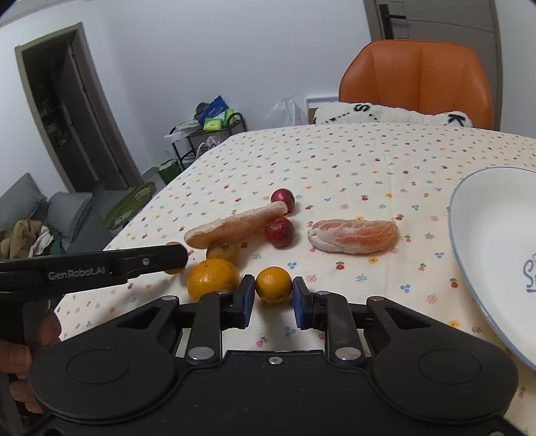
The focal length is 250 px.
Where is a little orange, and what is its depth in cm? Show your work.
Position in the image: (274, 284)
Edge pixels: (273, 266), (273, 304)
Span in the image = 304 - 266 = 38 px
True span ≈ 2.3 cm
Distance = focal length × true span / span in the image = 250 × 2.3 / 38 = 15.1 cm
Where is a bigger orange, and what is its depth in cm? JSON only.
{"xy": [213, 278], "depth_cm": 15.9}
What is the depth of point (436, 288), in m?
0.14
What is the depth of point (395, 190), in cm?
23.4
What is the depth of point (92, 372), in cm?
3.9
